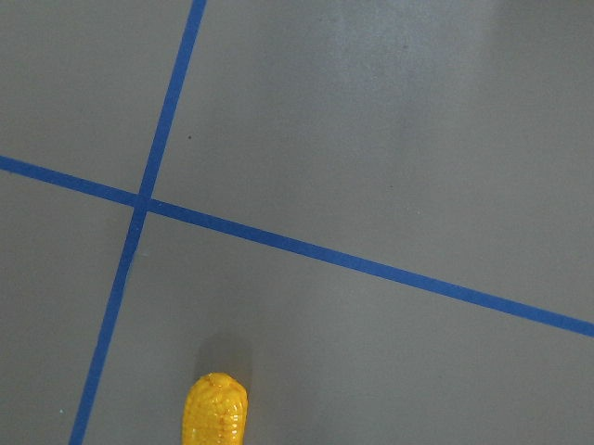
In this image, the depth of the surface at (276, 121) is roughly 12 inches.
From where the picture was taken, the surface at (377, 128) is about 12 inches away.
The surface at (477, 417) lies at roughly 13 inches from the camera.
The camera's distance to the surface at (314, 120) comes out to 12 inches.
